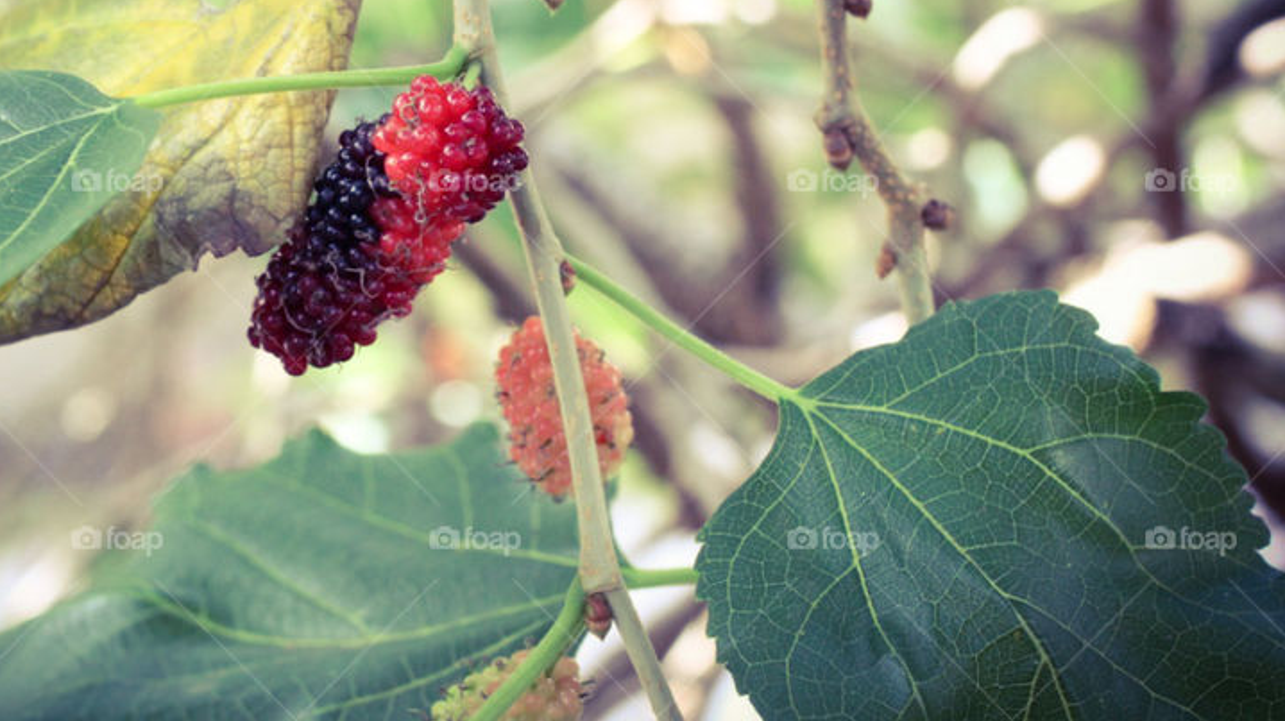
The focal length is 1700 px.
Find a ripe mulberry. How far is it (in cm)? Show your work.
Pixel: (382, 220)
Edge pixels: (274, 353), (489, 95)
Size in pixels = sqrt((489 - 274)^2 + (353 - 95)^2) = 336 px
Physical size: about 2.4 cm
Depth = focal length * physical size / size in pixels = 1700 * 2.4 / 336 = 12.1 cm
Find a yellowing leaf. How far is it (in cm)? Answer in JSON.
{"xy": [203, 24], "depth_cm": 13.8}
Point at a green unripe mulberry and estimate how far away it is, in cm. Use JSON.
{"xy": [519, 720], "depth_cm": 12.6}
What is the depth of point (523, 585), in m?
0.157
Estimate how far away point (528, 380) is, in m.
0.140
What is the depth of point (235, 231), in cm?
12.1
